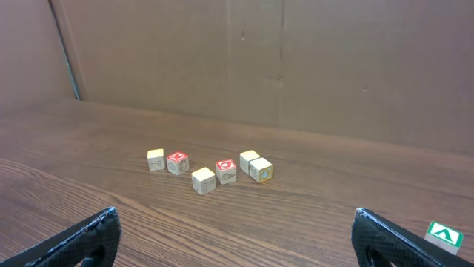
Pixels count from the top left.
How far off is the white block at pixel (203, 175) from the hand's fingertips?
about 31.5 cm
Tell me the sideways distance I'd have to cover to line up with the pale block at pixel (178, 159).
left 10.7 cm
